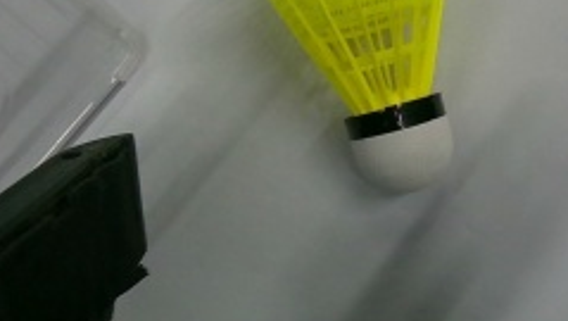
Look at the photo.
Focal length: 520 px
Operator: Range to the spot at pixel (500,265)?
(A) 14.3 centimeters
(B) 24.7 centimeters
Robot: A
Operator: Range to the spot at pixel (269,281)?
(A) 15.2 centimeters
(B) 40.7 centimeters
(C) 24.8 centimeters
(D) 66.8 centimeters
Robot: A
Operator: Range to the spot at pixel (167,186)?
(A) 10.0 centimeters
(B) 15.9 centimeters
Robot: B
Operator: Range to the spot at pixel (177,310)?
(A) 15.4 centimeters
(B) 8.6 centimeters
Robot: A
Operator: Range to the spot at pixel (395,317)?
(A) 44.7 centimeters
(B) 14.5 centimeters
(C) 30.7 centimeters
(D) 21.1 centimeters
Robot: B
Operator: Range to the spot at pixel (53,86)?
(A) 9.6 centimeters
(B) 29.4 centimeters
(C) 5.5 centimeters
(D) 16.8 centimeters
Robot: D
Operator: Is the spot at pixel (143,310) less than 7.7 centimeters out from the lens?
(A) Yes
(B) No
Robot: B
